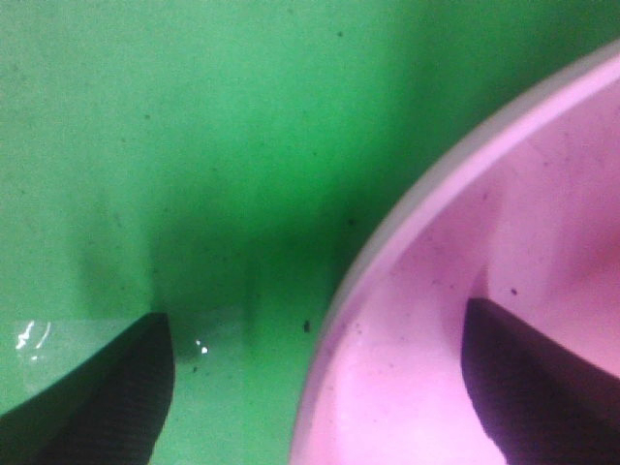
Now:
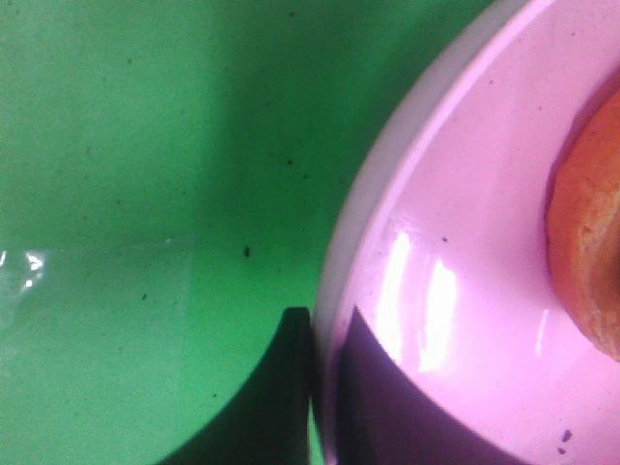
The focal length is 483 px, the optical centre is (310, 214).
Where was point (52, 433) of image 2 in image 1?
out of view
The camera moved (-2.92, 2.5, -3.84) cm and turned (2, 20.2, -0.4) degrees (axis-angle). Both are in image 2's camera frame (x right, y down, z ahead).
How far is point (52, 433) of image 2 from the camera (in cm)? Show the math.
Same point in image 1: out of view, so can't triangulate
Depth ≈ 15.2 cm
